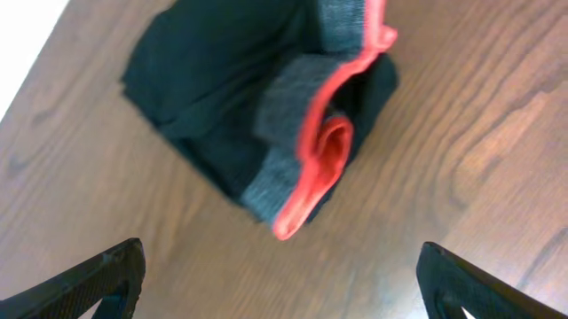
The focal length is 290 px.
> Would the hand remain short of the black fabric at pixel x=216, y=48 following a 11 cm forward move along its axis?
yes
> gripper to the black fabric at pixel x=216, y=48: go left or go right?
The black fabric at pixel x=216, y=48? left.
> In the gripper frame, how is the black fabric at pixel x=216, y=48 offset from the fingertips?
It's 5.7 cm left, 5.5 cm up and 19.0 cm forward in the gripper's frame.
